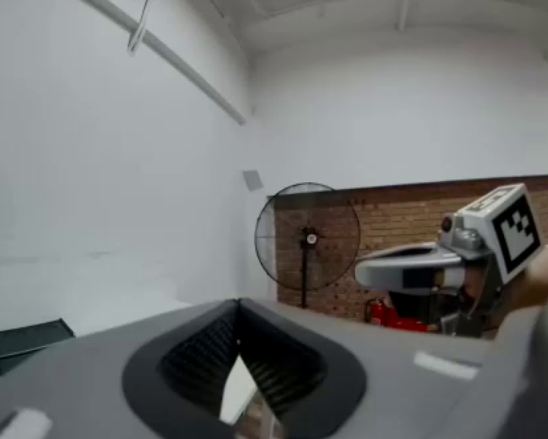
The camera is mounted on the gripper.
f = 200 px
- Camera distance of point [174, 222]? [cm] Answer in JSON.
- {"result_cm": 95.3}
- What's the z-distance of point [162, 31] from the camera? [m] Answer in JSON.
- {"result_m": 0.723}
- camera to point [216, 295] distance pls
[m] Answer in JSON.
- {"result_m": 1.308}
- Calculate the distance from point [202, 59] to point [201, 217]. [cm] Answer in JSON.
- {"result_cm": 112.3}
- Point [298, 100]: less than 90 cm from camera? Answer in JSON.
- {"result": false}
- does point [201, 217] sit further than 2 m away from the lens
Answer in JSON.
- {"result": false}
